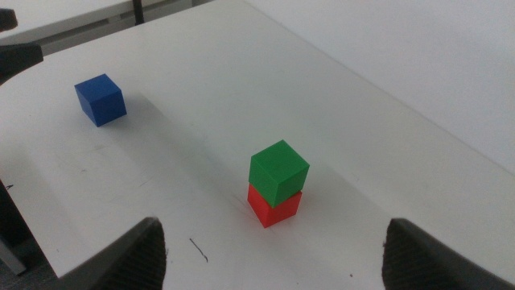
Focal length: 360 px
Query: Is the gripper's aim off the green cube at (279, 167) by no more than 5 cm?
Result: No.
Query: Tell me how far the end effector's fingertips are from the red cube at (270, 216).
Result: Roughly 34.6 cm.
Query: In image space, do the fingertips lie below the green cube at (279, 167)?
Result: Yes.
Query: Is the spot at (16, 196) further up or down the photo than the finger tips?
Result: Up.
